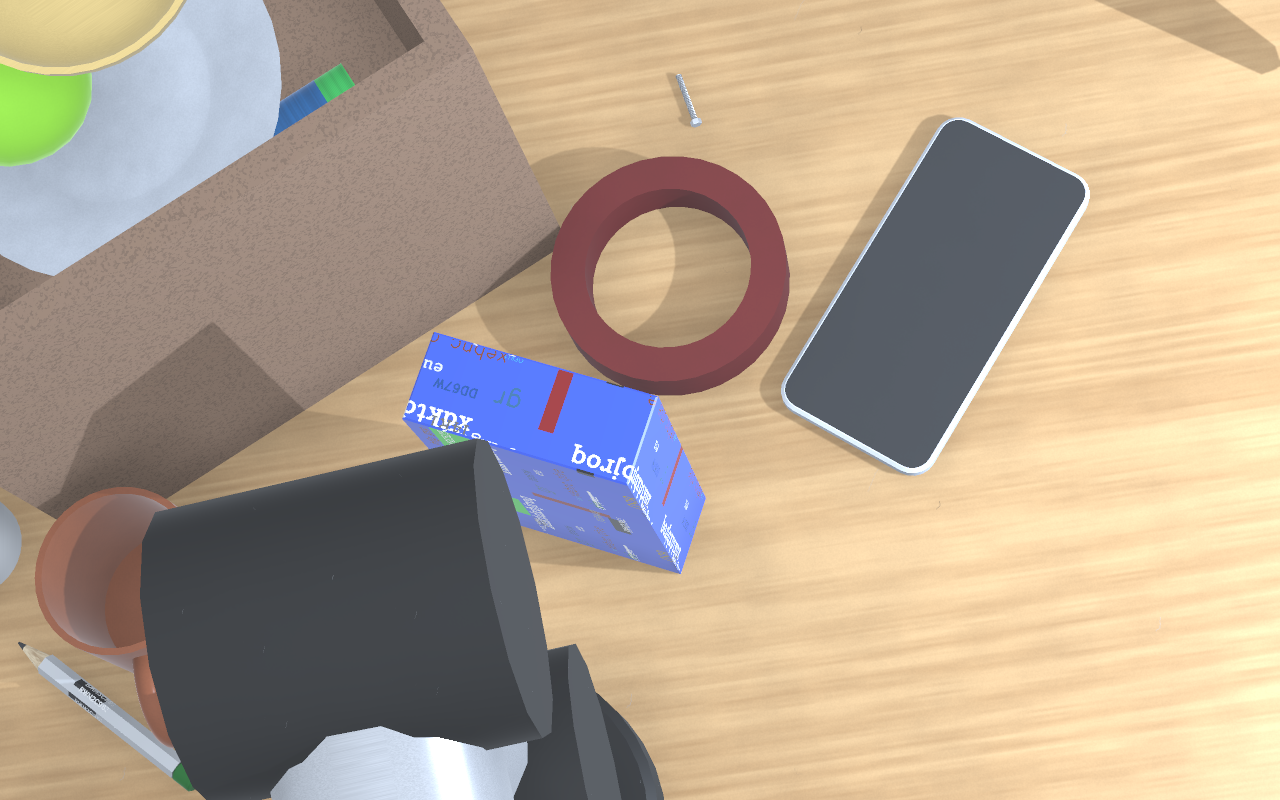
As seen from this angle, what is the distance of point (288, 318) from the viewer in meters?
0.978

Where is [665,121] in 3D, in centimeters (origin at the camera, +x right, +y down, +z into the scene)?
(1.2, -13.2, 108.8)

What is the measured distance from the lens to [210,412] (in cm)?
101.6

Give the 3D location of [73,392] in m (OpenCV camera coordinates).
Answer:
(-0.228, -0.003, 0.925)

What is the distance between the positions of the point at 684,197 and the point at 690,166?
1.6 cm

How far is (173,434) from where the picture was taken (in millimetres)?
1014

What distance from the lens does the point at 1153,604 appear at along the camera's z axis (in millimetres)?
997

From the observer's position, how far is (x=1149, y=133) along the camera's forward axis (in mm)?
1054

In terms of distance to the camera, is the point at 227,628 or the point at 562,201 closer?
the point at 227,628

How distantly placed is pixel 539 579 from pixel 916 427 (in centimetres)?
18.2

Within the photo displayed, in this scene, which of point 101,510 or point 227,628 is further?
point 101,510

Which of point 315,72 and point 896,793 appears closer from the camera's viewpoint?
point 896,793

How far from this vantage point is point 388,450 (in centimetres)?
106.2

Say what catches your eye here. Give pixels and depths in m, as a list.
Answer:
- box (565, 448): 0.871 m

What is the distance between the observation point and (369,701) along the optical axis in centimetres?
74.4

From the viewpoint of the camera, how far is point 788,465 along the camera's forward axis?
1.035 m

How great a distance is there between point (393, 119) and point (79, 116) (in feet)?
0.622

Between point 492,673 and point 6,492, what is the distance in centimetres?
42.5
